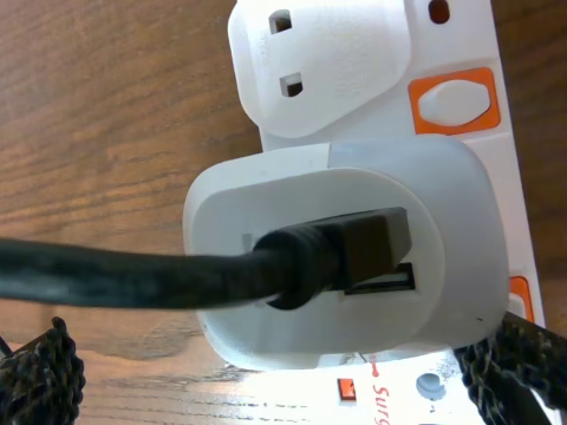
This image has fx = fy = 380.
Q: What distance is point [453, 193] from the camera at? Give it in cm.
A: 7.2 centimetres
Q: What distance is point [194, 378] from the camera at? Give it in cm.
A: 15.8 centimetres
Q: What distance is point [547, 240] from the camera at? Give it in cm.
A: 11.8 centimetres
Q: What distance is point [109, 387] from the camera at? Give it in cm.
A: 17.3 centimetres
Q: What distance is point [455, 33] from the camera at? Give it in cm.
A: 9.9 centimetres
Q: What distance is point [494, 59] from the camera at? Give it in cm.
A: 10.0 centimetres
